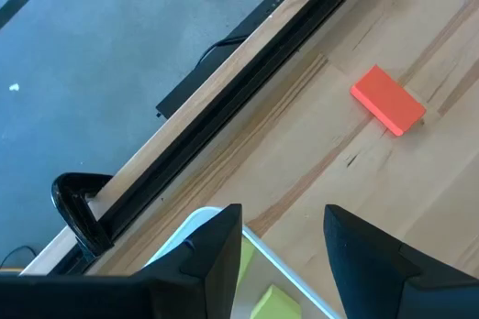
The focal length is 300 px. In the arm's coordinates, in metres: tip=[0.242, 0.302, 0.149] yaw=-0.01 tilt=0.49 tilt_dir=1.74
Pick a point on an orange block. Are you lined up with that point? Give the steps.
Orange block: pixel (382, 95)
Going straight down, the gripper lands at: (290, 212)
Offset right in the image ≈ 0.082 m
Offset up in the image ≈ 0.102 m
Image right, in the arm's axes = (cos(yaw), sin(yaw)) = (cos(-0.01), sin(-0.01)) = (1.000, -0.010)
Image up, in the arm's axes = (-sin(yaw), cos(yaw)) = (0.010, 1.000)
Move = offset right * image right + offset up * image up = 0.082 * (1.000, -0.010) + 0.102 * (0.010, 1.000) = (0.083, 0.101) m
Goal = tip + move = (0.242, 0.302) + (0.083, 0.101) = (0.325, 0.403) m
Length of the move = sqrt(0.083^2 + 0.101^2) = 0.131 m
Lined up (within 0.02 m)? 0.131 >= 0.02, so no
